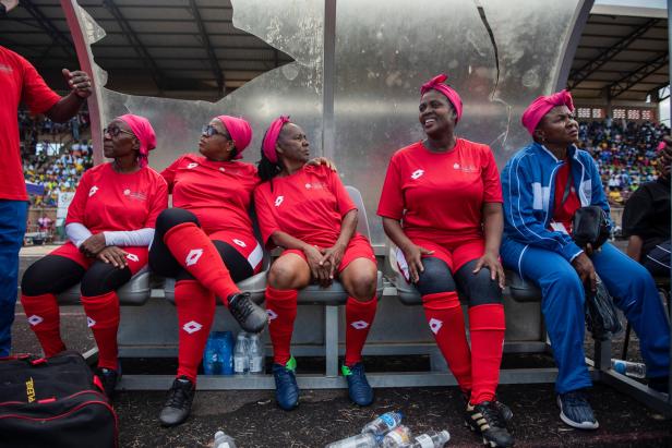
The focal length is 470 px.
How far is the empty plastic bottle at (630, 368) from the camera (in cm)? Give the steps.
Endpoints: (611, 365), (645, 371)
Actual size ~ 19.8 cm
Size in the image = sqrt((645 - 611)**2 + (371 - 365)**2) = 35 px
Distance from the camera = focal length * actual size / size in the image = 470 * 19.8 / 35 = 265.9 cm
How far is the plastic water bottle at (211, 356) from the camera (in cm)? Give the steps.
Endpoints: (212, 331), (209, 375)
Actual size ~ 24.6 cm
Size in the image = sqrt((212 - 209)**2 + (375 - 331)**2) = 44 px
Distance from the camera = focal length * actual size / size in the image = 470 * 24.6 / 44 = 262.8 cm
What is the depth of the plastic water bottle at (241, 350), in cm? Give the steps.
Endpoints: (241, 331), (241, 374)
Actual size ~ 23.9 cm
Size in the image = 374 - 331 = 43 px
Distance from the camera = focal length * actual size / size in the image = 470 * 23.9 / 43 = 261.2 cm
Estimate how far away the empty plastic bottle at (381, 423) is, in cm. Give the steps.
Endpoints: (362, 433), (397, 411)
Actual size ~ 17.7 cm
Size in the image = sqrt((397 - 362)**2 + (433 - 411)**2) = 41 px
Distance from the camera = focal length * actual size / size in the image = 470 * 17.7 / 41 = 202.9 cm
